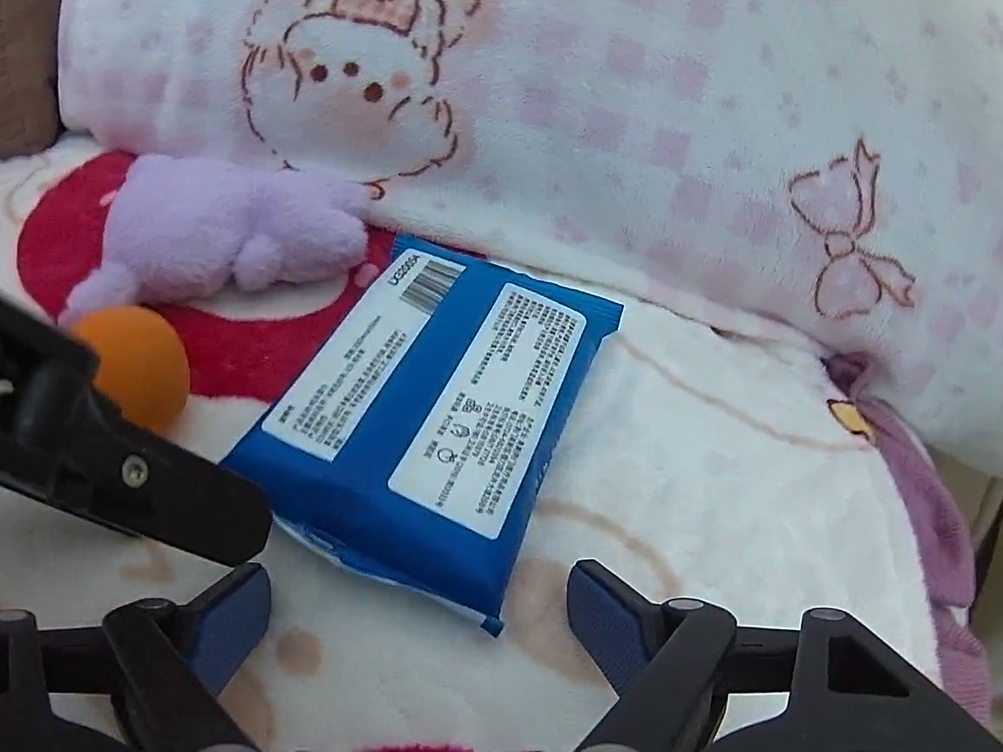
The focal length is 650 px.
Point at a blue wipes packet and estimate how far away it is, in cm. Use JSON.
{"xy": [405, 455], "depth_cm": 16.6}
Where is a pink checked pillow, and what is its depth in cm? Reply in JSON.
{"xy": [788, 81], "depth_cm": 19.0}
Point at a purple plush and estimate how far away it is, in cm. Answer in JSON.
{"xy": [193, 226], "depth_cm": 20.9}
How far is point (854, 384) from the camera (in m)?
0.236
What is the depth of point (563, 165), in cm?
23.6
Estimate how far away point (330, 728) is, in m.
0.131
